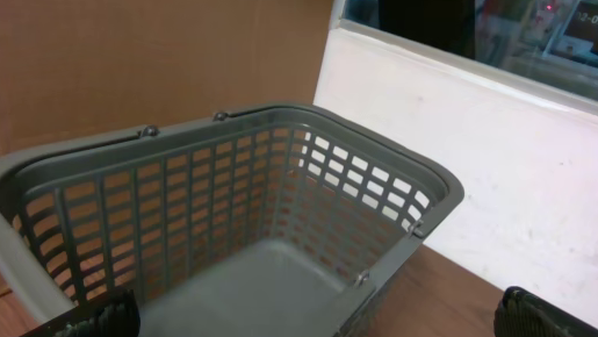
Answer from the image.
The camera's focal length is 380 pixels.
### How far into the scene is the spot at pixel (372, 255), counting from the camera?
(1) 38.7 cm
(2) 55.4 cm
(2)

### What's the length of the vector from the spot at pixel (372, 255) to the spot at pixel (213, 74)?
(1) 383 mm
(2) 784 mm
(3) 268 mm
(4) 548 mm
(1)

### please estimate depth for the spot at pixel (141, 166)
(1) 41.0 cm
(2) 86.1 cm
(1)

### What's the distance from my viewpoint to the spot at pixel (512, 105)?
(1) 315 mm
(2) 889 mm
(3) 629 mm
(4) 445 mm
(3)

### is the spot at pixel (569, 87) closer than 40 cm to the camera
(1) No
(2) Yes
(1)

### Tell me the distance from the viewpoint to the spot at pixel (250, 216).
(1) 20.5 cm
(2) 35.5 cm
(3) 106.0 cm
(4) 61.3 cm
(4)

